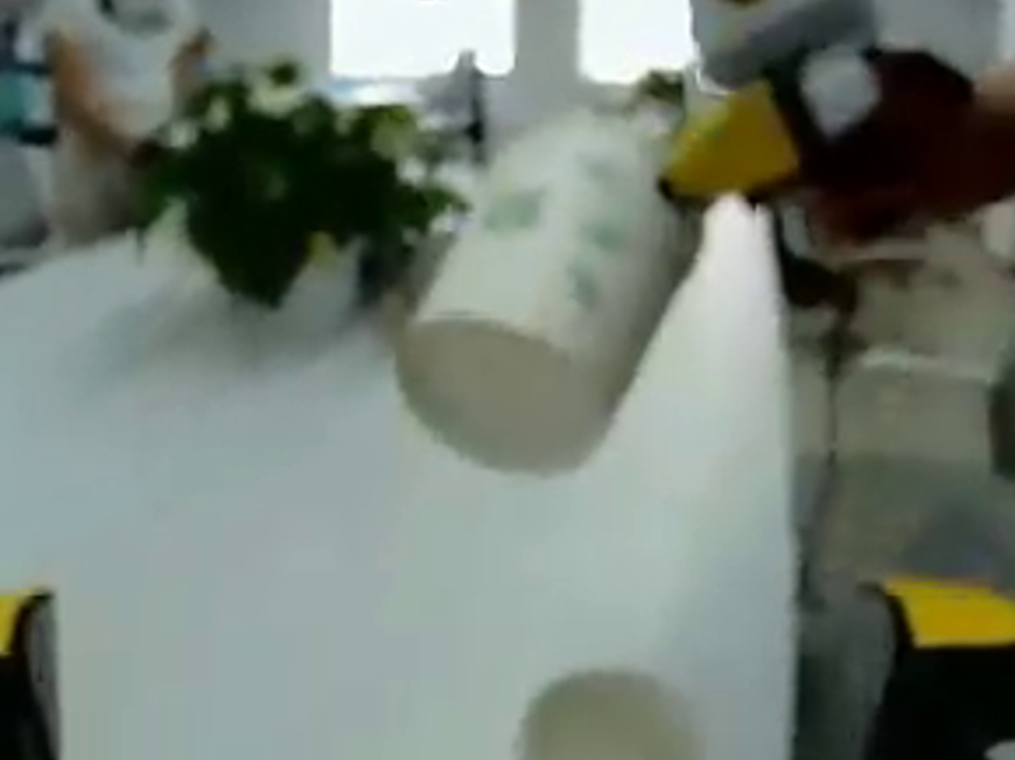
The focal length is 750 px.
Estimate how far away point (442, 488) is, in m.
0.593
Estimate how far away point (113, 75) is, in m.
1.458
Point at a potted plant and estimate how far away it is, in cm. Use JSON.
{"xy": [281, 180], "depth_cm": 76.5}
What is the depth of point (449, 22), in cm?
562.1
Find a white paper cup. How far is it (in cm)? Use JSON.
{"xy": [610, 740], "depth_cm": 24.1}
